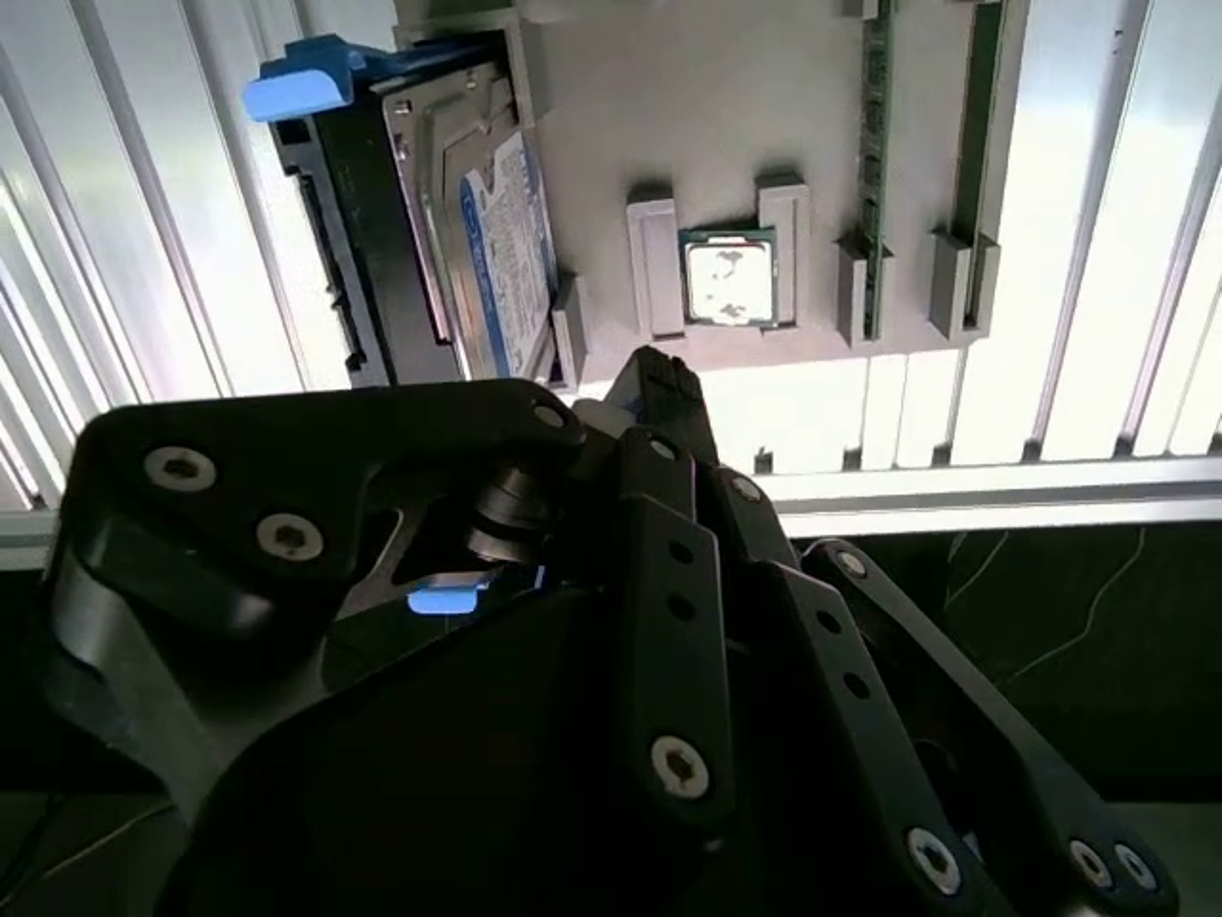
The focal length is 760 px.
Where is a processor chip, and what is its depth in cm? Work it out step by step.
Pixel: (728, 266)
Edges: (728, 233), (731, 325)
Size in the image = √((731 - 728)² + (325 - 233)²) = 92 px
True size ≈ 3.5 cm
Depth = focal length × true size / size in the image = 760 × 3.5 / 92 = 28.9 cm
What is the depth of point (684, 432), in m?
0.14
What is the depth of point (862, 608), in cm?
11.4
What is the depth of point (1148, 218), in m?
0.28
